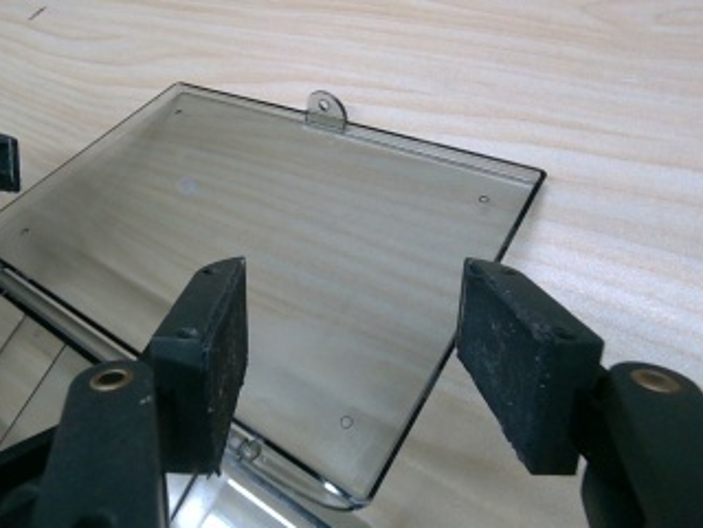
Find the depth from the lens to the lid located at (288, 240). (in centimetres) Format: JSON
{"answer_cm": 18.6}
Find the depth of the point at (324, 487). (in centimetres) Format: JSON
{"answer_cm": 10.5}
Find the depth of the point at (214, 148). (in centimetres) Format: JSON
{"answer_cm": 21.7}
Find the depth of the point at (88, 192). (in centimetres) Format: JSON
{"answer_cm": 22.9}
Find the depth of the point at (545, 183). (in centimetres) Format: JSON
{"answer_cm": 16.8}
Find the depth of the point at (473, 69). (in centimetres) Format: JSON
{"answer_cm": 19.6}
